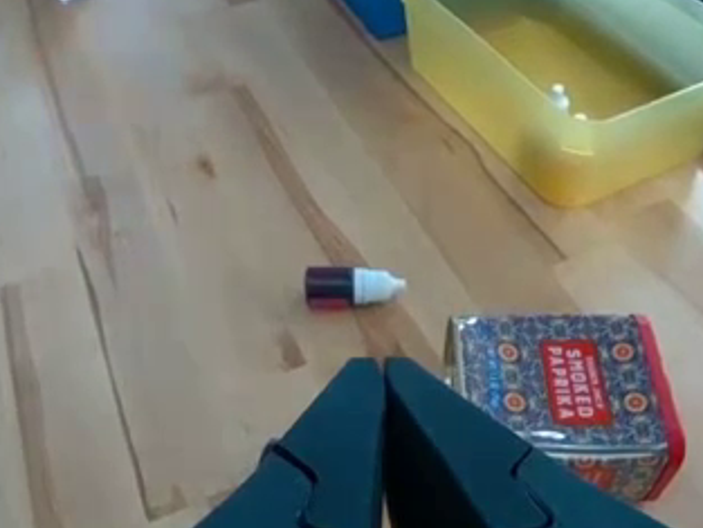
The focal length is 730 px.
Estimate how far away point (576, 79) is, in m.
0.467
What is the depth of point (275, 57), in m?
0.502
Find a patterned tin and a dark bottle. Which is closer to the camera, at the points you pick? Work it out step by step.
Patterned tin: pixel (564, 396), depth ≈ 27.5 cm
Dark bottle: pixel (351, 286), depth ≈ 35.2 cm
Depths: 27.5 < 35.2
Answer: patterned tin
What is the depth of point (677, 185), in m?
0.403
